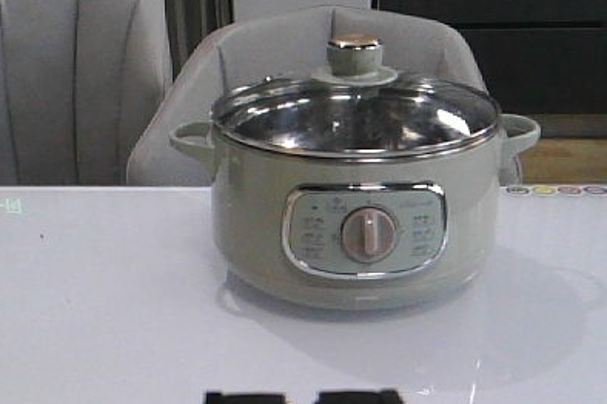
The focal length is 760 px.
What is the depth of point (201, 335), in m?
0.586
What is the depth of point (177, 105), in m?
0.963
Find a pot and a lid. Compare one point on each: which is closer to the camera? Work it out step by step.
Pot: at (355, 179), depth ≈ 53.4 cm
Lid: at (270, 125), depth ≈ 64.7 cm
Comparison: 53.4 < 64.7
Closer: pot
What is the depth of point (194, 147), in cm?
61.4
